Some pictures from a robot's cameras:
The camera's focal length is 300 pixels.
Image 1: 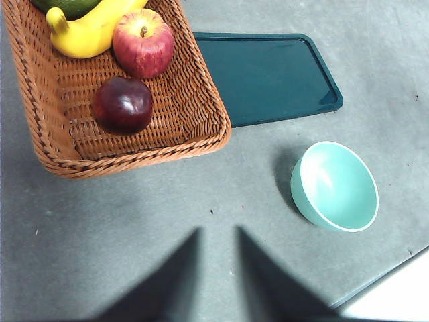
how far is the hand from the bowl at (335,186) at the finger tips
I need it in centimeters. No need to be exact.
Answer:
About 38 cm
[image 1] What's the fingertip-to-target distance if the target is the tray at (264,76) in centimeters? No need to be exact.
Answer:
About 41 cm
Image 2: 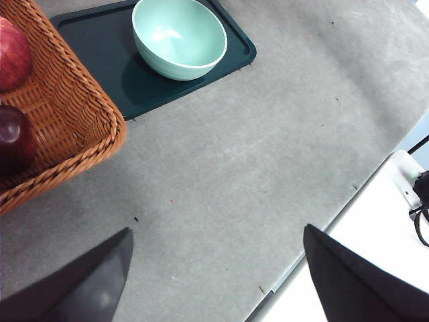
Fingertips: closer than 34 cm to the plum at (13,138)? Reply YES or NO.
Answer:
YES
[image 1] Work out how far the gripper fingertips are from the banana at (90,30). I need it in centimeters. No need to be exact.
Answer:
About 30 cm
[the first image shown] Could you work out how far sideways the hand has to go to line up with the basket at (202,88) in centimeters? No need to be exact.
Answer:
2 cm to the left
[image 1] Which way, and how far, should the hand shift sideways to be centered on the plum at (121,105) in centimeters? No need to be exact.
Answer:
10 cm to the left
